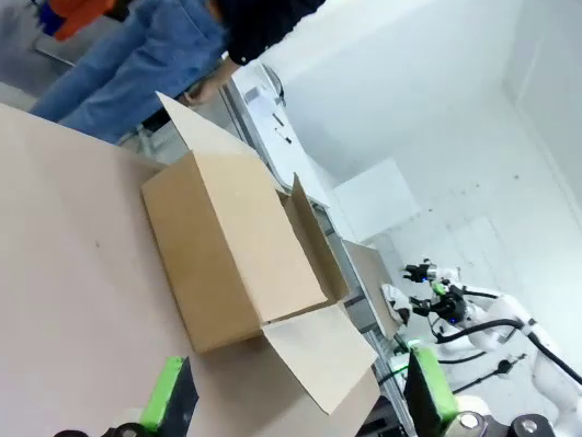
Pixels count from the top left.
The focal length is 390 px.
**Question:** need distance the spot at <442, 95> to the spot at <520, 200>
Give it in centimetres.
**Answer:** About 110.5 cm.

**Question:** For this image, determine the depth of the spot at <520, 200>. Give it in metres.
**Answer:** About 3.002 m.

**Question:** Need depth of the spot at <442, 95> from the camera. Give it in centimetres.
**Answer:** About 292.7 cm.

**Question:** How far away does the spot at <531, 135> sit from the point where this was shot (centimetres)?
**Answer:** About 301.1 cm.

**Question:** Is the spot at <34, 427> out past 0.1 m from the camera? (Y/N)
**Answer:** Y.

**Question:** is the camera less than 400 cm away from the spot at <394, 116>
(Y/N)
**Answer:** Y.

